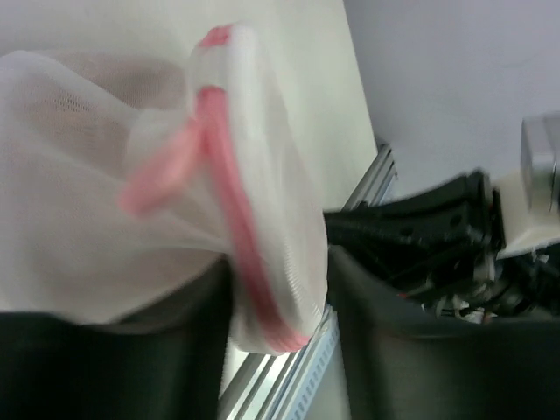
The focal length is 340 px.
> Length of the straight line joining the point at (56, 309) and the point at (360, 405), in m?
Approx. 0.187 m
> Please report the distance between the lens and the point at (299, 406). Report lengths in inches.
Approx. 16.5 in
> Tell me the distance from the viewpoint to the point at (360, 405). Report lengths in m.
Approx. 0.093 m
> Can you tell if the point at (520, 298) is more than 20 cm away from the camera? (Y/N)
Y
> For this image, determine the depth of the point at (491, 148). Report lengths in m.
Approx. 0.649 m
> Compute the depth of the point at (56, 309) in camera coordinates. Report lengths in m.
Approx. 0.198 m
